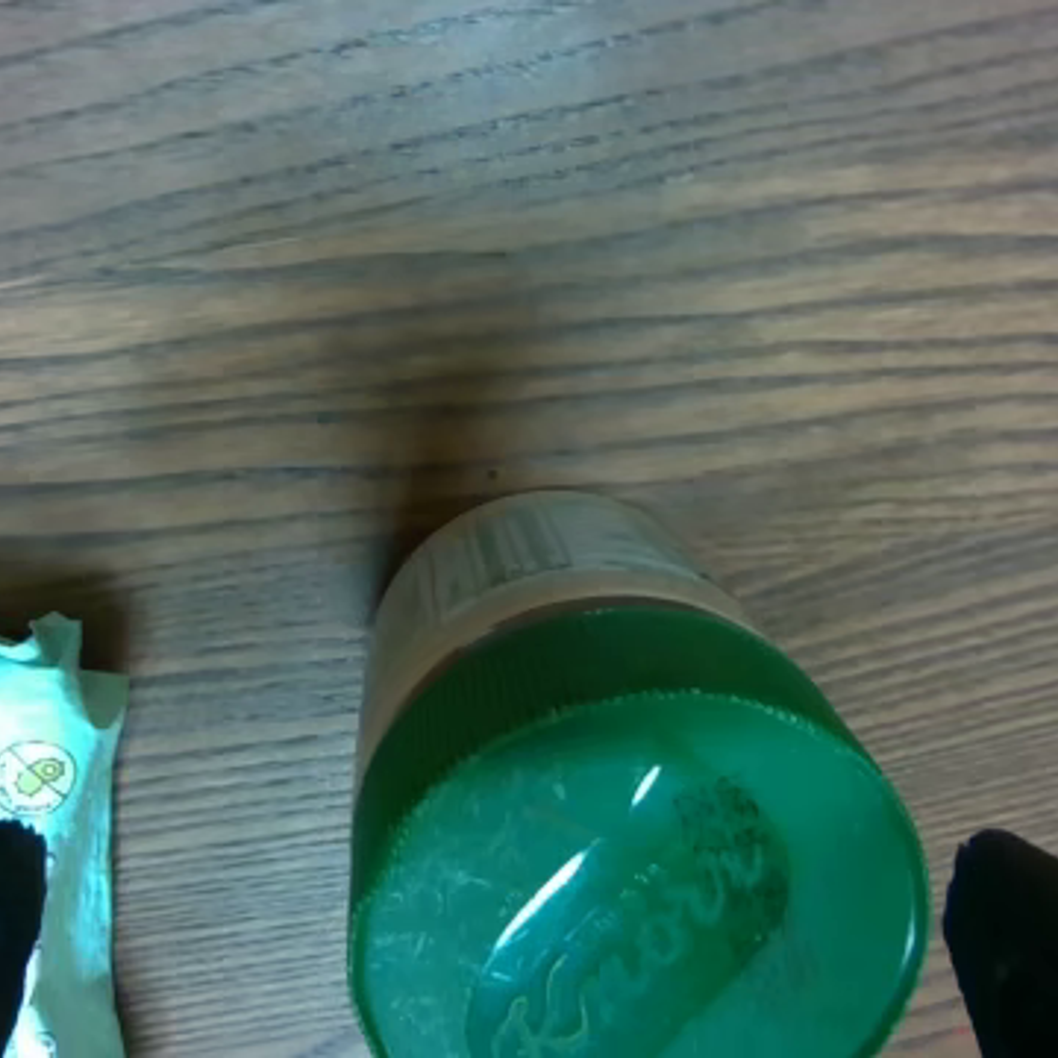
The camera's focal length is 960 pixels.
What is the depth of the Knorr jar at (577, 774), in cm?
10.9
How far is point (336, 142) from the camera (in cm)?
15.8
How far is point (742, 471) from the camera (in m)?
0.180
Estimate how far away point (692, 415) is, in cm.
17.6
